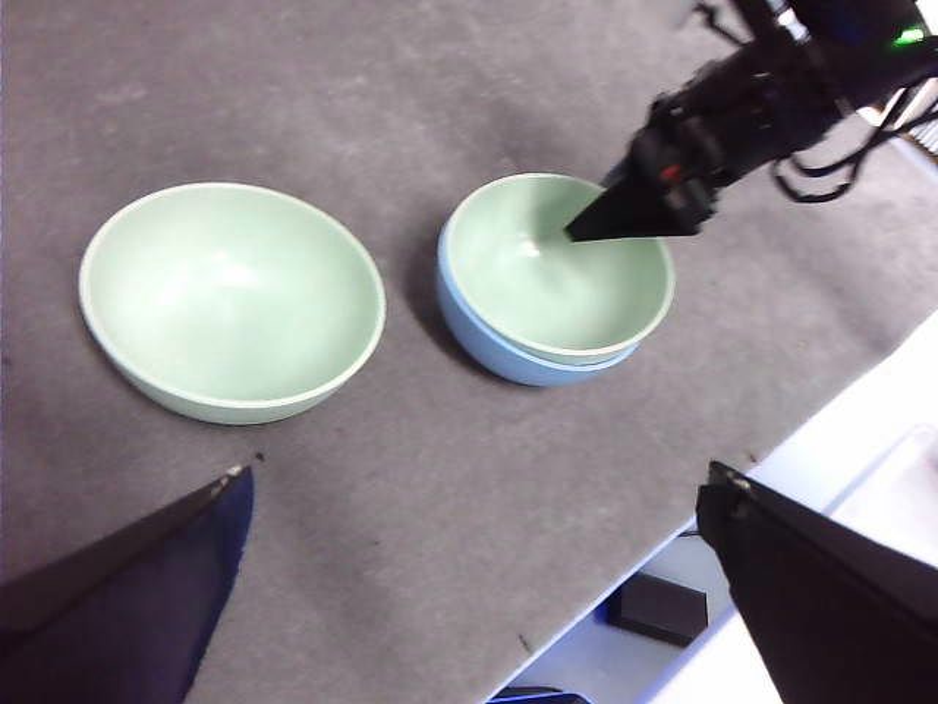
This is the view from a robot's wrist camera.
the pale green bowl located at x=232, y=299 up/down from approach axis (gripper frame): down: 0.032 m
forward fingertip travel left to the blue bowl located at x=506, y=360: 0.240 m
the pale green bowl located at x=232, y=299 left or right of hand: left
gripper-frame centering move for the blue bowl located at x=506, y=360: right: 0.015 m, down: 0.065 m
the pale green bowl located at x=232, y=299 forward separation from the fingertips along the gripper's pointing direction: 0.248 m
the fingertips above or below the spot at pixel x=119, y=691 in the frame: above
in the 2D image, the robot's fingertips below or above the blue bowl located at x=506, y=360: below
